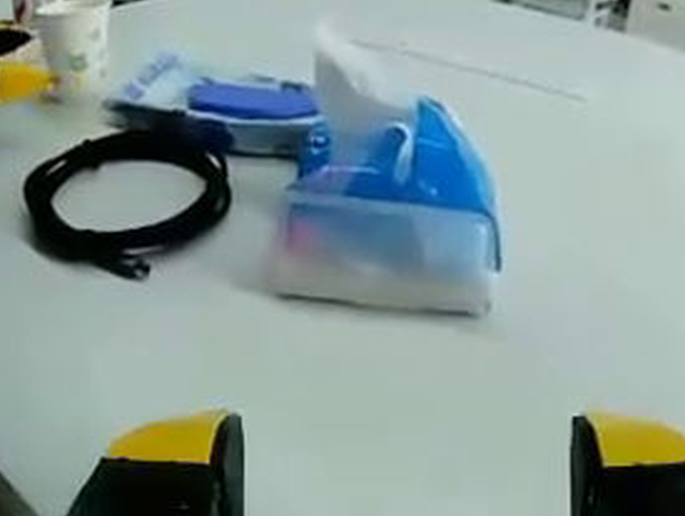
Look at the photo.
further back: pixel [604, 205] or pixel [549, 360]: Pixel [604, 205]
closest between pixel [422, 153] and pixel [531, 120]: Pixel [422, 153]
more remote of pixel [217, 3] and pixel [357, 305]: Pixel [217, 3]
